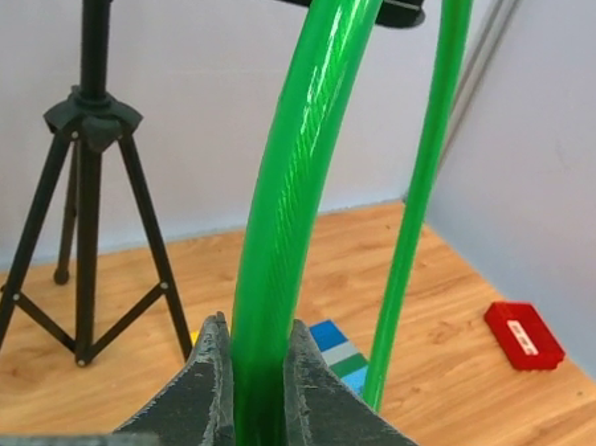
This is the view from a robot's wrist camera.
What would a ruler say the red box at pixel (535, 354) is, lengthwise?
109 mm

